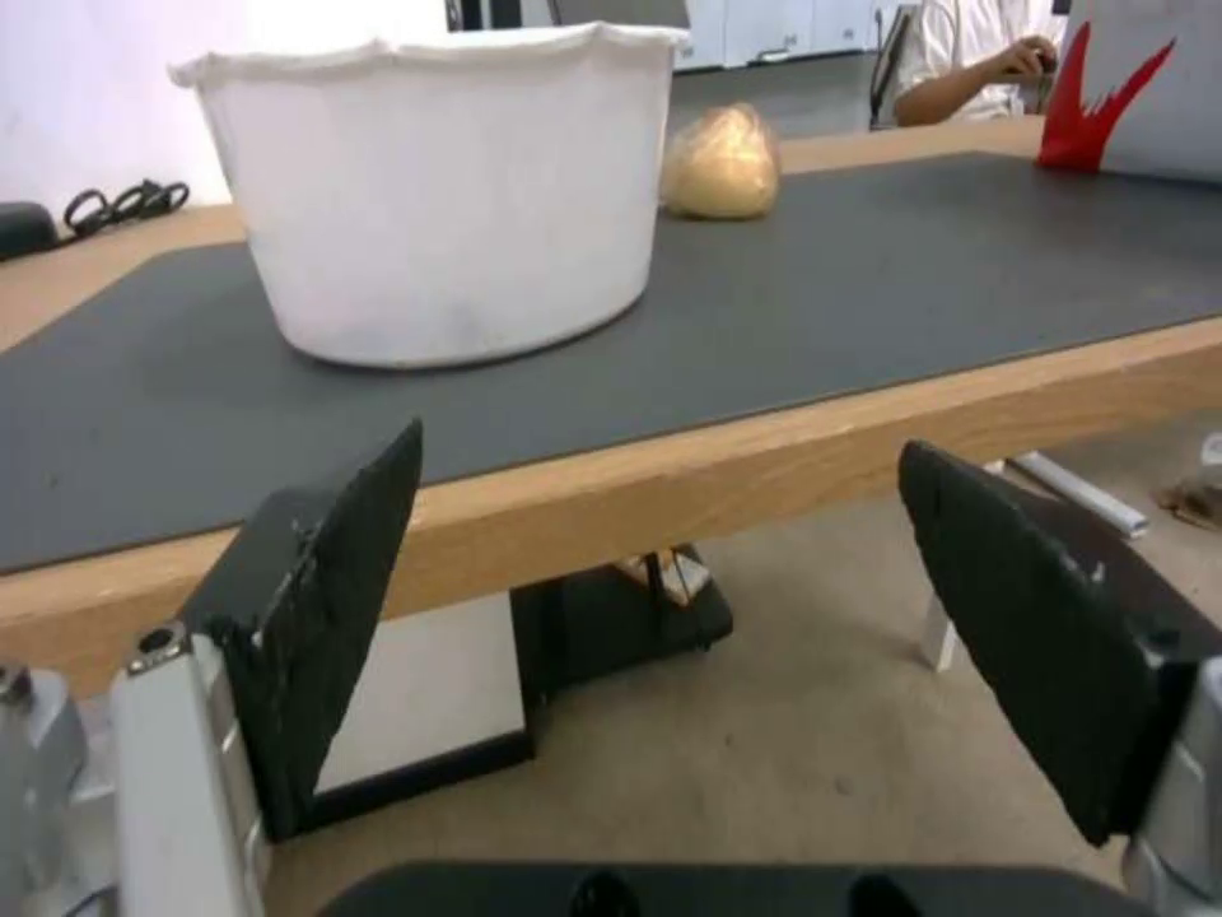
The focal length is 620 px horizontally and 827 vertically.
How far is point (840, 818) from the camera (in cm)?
102.3
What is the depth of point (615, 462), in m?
0.22
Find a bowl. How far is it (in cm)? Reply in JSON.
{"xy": [446, 191], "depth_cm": 23.7}
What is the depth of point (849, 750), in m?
1.11
